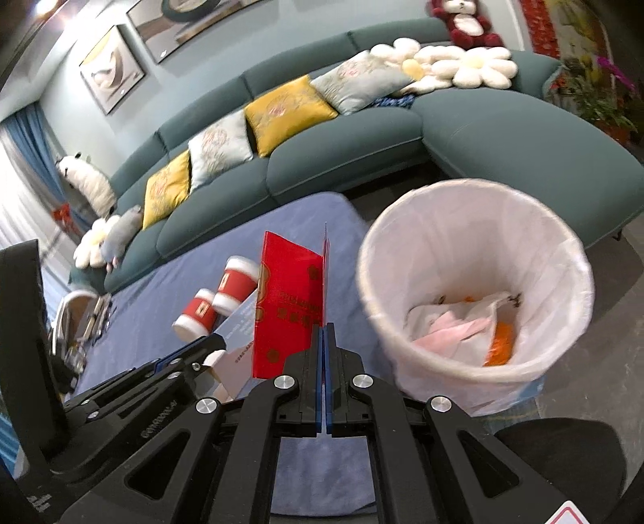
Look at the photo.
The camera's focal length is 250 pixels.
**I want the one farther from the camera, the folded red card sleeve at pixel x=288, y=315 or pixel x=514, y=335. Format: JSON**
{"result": "pixel x=514, y=335"}

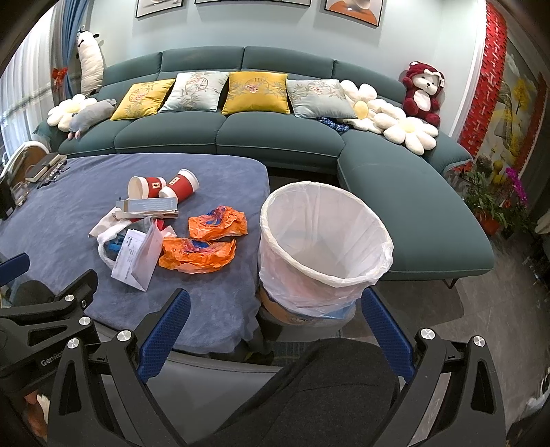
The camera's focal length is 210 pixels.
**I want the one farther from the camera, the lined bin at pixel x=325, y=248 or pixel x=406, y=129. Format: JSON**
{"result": "pixel x=406, y=129"}

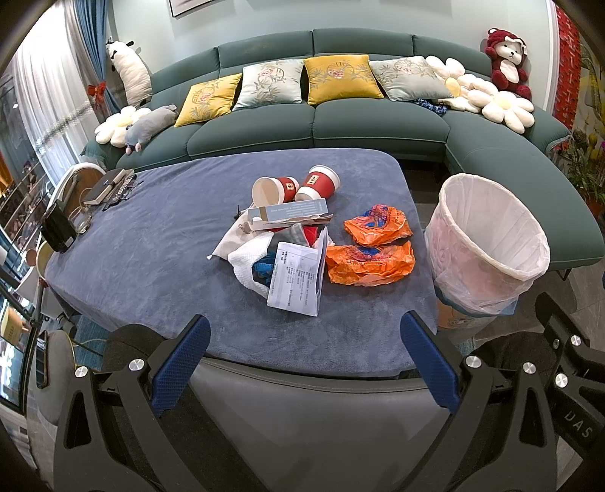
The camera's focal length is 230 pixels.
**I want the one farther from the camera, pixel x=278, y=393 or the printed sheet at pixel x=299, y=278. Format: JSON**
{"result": "printed sheet at pixel x=299, y=278"}

